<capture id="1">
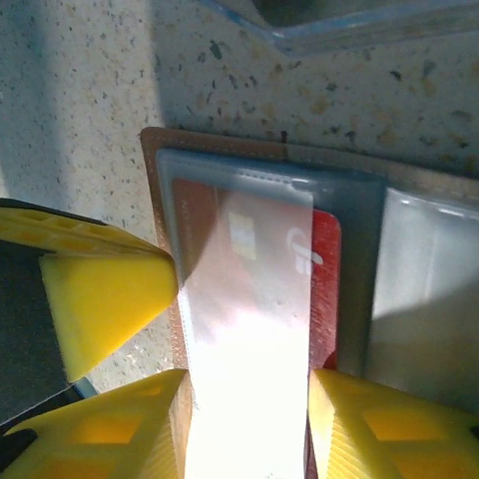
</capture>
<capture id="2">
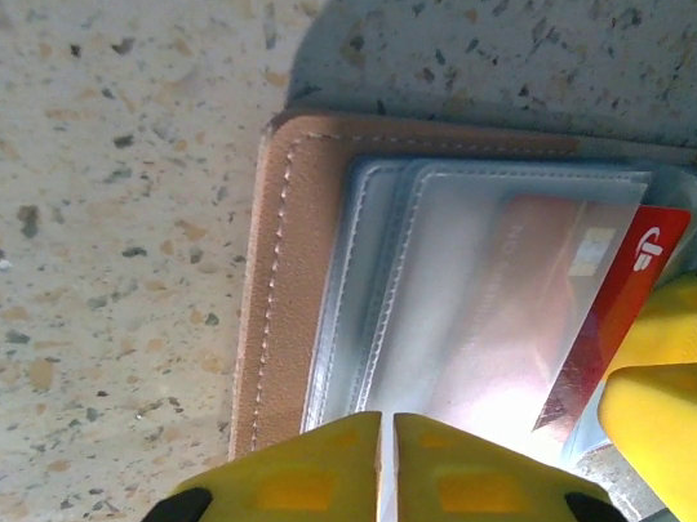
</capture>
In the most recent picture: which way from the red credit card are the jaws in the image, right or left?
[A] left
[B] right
A

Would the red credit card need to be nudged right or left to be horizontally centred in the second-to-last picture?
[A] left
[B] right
A

